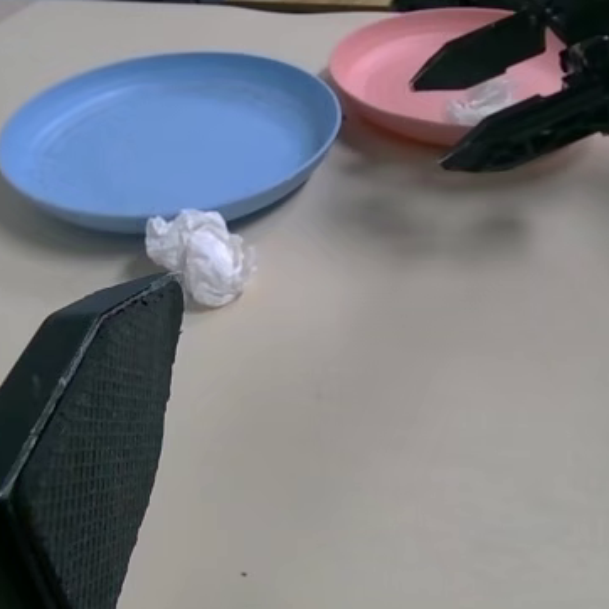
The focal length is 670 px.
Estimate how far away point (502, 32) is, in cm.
35.3
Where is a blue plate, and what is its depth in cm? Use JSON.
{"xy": [128, 142], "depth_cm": 40.3}
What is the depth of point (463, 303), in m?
0.29
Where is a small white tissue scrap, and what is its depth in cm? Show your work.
Pixel: (192, 243)
Endpoints: (170, 221), (241, 292)
Apparent size = sqrt((241 - 170)**2 + (292 - 221)**2) = 100 px
Actual size ~ 4.6 cm
Depth = focal length * actual size / apparent size = 670 * 4.6 / 100 = 30.8 cm
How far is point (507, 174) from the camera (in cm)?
37.7
